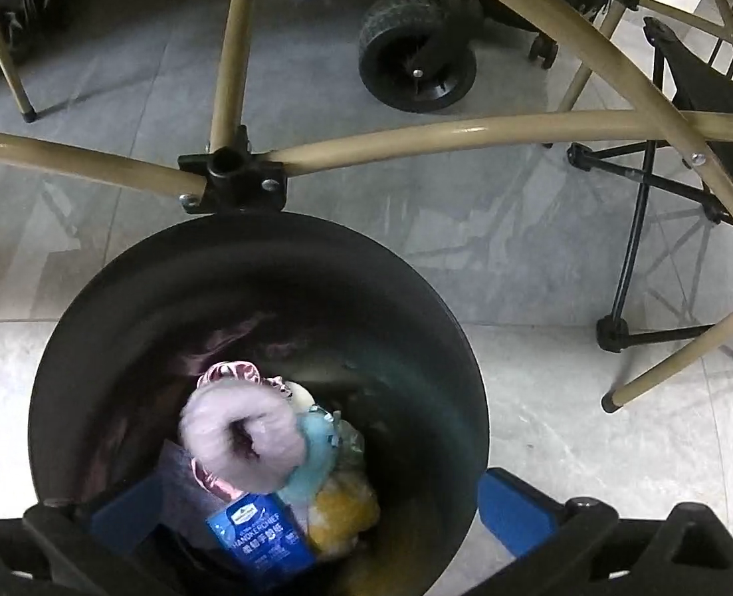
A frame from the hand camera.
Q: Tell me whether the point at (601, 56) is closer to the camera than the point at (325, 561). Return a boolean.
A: true
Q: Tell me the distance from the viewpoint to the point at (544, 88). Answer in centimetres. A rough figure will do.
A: Looks like 82 centimetres.
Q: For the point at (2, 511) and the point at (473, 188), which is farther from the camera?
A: The more distant is the point at (473, 188).
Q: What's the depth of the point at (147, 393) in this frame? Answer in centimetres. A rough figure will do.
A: Estimated at 31 centimetres.
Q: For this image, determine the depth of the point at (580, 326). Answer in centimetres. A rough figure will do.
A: Estimated at 59 centimetres.
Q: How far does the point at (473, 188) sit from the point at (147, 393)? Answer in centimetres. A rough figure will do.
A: Approximately 50 centimetres.
